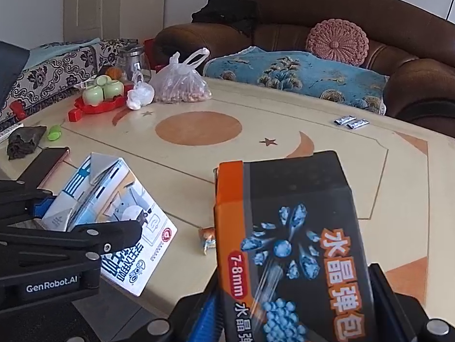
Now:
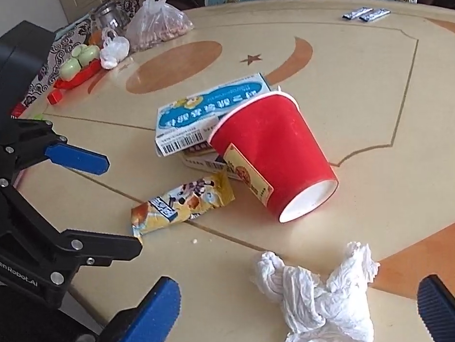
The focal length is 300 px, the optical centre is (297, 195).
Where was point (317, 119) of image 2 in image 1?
hidden
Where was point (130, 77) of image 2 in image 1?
[157, 124]
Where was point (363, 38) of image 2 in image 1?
[349, 142]
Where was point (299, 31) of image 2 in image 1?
[302, 127]
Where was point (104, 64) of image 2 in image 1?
[129, 104]
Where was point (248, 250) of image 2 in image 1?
hidden
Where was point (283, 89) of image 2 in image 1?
hidden
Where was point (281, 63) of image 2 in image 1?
[292, 151]
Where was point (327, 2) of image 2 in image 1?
[320, 104]
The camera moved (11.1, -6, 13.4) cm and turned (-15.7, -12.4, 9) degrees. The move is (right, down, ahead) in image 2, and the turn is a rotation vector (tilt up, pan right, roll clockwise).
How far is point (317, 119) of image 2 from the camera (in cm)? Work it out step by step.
In image 1: hidden, so can't triangulate
Depth by eye ≈ 31.1 cm
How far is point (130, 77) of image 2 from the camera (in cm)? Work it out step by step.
In image 1: (157, 124)
Lens distortion: too large to triangulate
Depth by eye ≈ 49.8 cm
